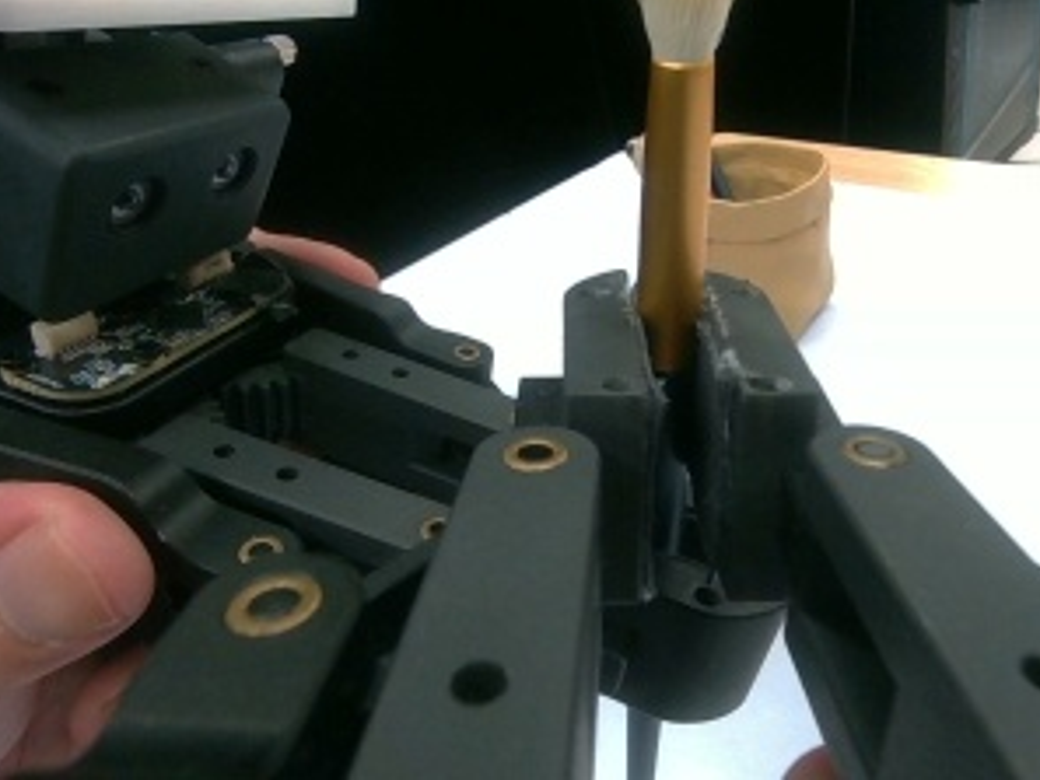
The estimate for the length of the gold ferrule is 39 millimeters.
